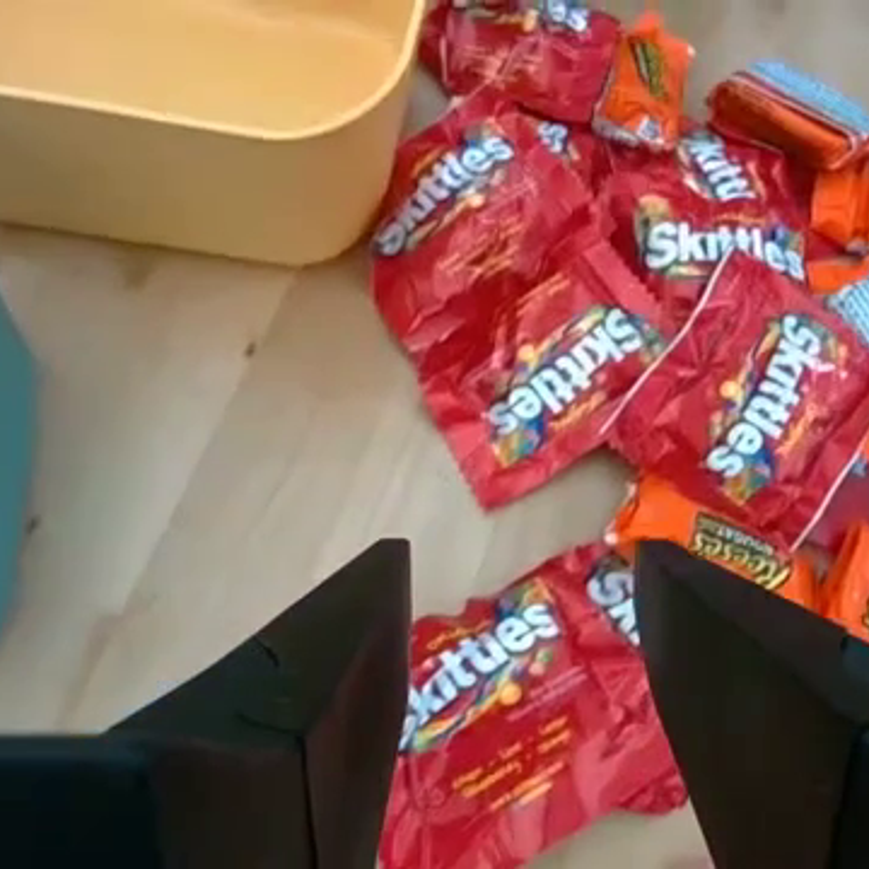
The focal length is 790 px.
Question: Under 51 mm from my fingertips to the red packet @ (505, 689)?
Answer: No.

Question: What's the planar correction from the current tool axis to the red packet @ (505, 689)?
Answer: 1 mm to the right and 76 mm down.

